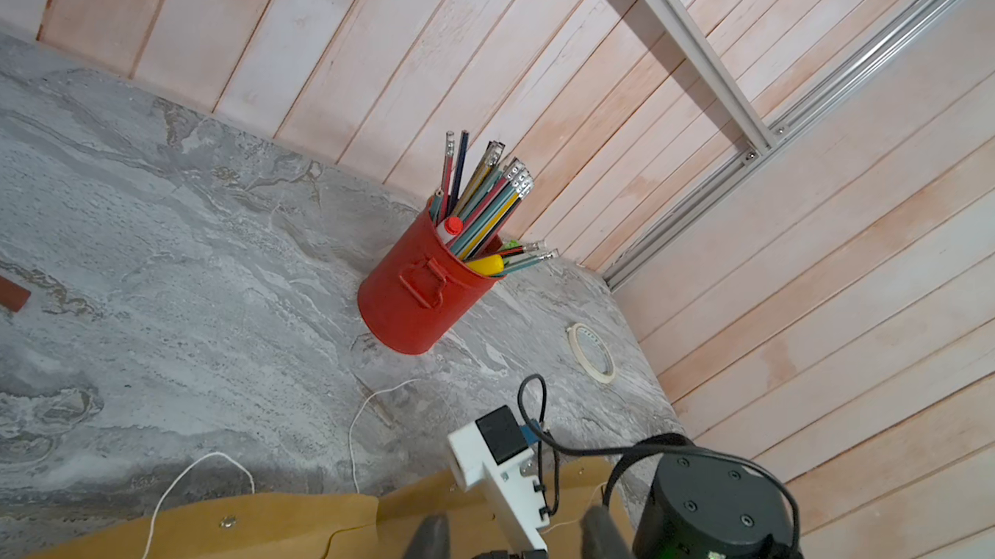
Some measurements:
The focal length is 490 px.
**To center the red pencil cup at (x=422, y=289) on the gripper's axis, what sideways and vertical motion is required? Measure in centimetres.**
Move 8.0 centimetres to the left and 13.2 centimetres down.

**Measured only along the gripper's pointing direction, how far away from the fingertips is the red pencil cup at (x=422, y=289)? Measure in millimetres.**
The red pencil cup at (x=422, y=289): 302 millimetres.

